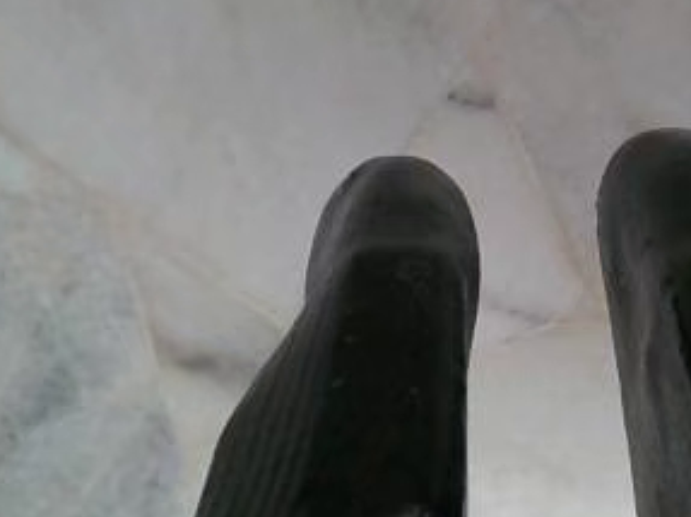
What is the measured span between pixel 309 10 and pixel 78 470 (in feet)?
1.142

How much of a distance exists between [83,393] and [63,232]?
0.360ft

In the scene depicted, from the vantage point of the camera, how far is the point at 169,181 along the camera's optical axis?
0.674m

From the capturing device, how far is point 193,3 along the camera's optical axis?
658 mm

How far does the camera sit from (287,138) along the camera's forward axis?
649 mm

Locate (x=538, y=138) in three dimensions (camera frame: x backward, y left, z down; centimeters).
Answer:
(-60.5, -12.1, -7.6)

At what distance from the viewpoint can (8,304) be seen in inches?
28.14

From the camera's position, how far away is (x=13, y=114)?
700 millimetres

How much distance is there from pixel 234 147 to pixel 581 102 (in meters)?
0.230

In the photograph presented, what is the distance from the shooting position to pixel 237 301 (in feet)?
2.195

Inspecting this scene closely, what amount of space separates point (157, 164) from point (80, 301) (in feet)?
0.355

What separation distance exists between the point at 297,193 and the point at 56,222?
0.171 metres

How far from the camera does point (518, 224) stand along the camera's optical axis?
0.614 meters

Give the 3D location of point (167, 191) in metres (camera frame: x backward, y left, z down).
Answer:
(-0.675, 0.118, -0.047)

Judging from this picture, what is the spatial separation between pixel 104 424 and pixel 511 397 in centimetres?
27.7

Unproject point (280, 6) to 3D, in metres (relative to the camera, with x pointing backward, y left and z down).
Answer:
(-0.641, 0.043, -0.167)

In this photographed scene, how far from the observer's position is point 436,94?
62.1cm

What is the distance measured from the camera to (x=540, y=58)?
1.967ft
